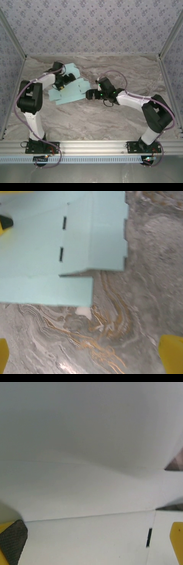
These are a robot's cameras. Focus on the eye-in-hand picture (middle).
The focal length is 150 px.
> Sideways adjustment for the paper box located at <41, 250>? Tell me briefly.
For the paper box located at <41, 250>: 5.9 cm left.
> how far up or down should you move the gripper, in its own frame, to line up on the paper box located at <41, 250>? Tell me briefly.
2.3 cm up relative to the gripper axis.
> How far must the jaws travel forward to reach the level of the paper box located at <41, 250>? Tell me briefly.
15.6 cm.
